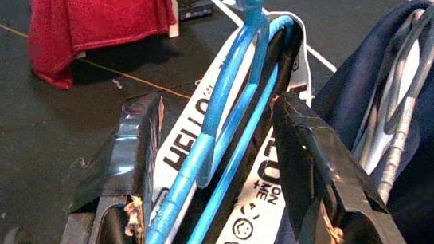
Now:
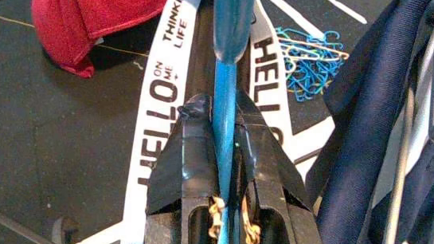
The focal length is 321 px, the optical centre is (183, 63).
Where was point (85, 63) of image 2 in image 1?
[64, 74]
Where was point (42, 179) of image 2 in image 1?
[0, 187]
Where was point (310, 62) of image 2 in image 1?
hidden
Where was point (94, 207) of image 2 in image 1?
[52, 221]
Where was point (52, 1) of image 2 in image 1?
[43, 9]
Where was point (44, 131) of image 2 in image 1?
[11, 138]
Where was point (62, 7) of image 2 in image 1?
[51, 16]
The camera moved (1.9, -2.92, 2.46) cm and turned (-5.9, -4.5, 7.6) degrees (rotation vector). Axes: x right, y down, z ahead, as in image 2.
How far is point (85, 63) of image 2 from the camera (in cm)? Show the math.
Same point in image 1: (64, 74)
Lens distortion: small
With the camera's turn undone = (64, 74) rotated by (5.9, 4.5, -7.6) degrees = (92, 55)
Parallax in y = 55 − 63 = -8 px, too small to triangulate
Depth by eye ≈ 119.7 cm
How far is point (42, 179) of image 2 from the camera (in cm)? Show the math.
Same point in image 1: (0, 187)
Lens distortion: small
With the camera's turn undone = (0, 187) rotated by (5.9, 4.5, -7.6) degrees = (52, 166)
Parallax in y = 166 − 179 = -13 px
Pixels from centre = 166 − 63 = 103 px
Depth = (focal length × move down − pixels from centre × move ahead) ÷ parallax = (321 × (-2.92) − 103 × 2.46) ÷ (-13) = (-937.32 − 253.38) ÷ (-13) = -1190.7 ÷ (-13) = 91.6 cm
